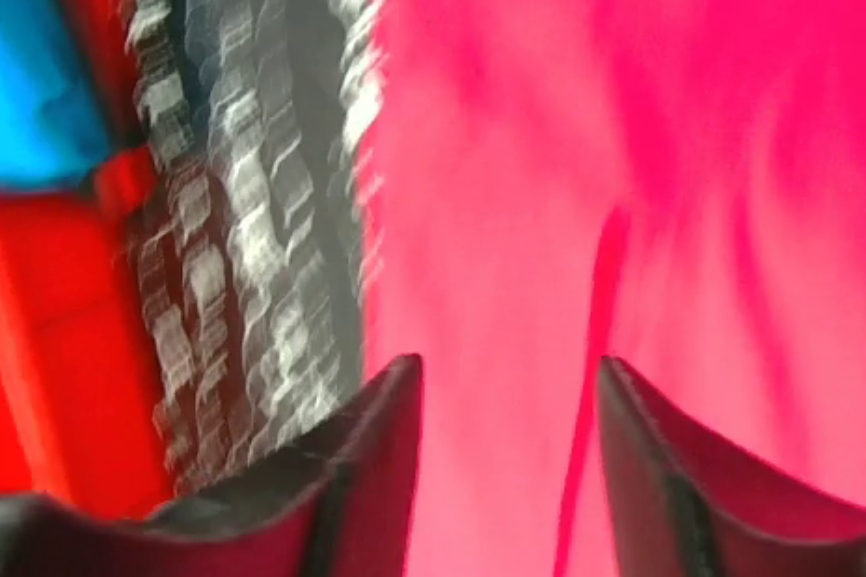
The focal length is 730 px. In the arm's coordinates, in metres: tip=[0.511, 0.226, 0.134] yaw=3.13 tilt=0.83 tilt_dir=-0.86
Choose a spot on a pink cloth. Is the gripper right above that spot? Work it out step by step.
Pink cloth: at (751, 71)
Spot straight below the gripper: (708, 257)
Error right in the picture ≈ 0.009 m
Error up in the picture ≈ 0.057 m
Picture right, in the arm's axes = (cos(yaw), sin(yaw)) = (cos(3.13), sin(3.13)) = (-1.000, 0.012)
Picture up, in the arm's axes = (-sin(yaw), cos(yaw)) = (-0.012, -1.000)
Move = error right · picture right + error up · picture up = 0.009 · (-1.000, 0.012) + 0.057 · (-0.012, -1.000) = (-0.010, -0.057) m
Goal = tip + move = (0.511, 0.226) + (-0.010, -0.057) = (0.501, 0.169) m
Distance to move = √((-0.010)² + (-0.057)²) = 0.058 m
Lined up (within 0.02 m)? 0.058 ≥ 0.02, so no
